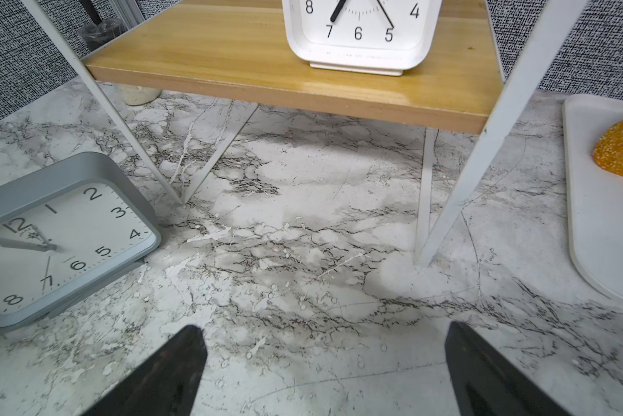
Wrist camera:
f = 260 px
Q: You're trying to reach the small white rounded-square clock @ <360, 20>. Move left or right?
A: Should be right.
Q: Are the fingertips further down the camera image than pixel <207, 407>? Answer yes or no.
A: No.
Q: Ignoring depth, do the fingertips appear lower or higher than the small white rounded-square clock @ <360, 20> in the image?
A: In the image, the fingertips appear lower than the small white rounded-square clock @ <360, 20>.
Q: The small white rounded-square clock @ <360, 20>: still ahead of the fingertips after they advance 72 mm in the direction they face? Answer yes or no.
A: yes
